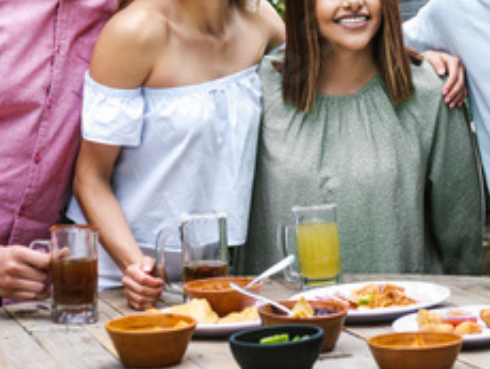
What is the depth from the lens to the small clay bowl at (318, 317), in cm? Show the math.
Opposite edges: (261, 304), (338, 339)
Real size parallel to the image plane ≈ 13.9 cm
Size in pixels = sqrt((338 - 261)^2 + (339 - 304)^2) = 85 px
Focal length ≈ 1050 px
Depth = focal length * real size / size in pixels = 1050 * 13.9 / 85 = 171.7 cm
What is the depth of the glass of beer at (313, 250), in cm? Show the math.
Opposite edges: (313, 204), (313, 287)
Real size parallel to the image plane ≈ 16.7 cm
Size in pixels = 287 - 204 = 83 px
Depth = focal length * real size / size in pixels = 1050 * 16.7 / 83 = 211.3 cm
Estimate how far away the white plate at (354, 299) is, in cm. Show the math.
Opposite edges: (290, 300), (449, 289)
Real size parallel to the image plane ≈ 30.9 cm
Size in pixels = sqrt((449 - 290)^2 + (300 - 289)^2) = 159 px
Depth = focal length * real size / size in pixels = 1050 * 30.9 / 159 = 204.1 cm
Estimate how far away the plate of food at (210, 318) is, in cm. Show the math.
Opposite edges: (162, 310), (260, 322)
Real size parallel to the image plane ≈ 17.6 cm
Size in pixels = sqrt((260 - 162)^2 + (322 - 310)^2) = 99 px
Depth = focal length * real size / size in pixels = 1050 * 17.6 / 99 = 186.7 cm
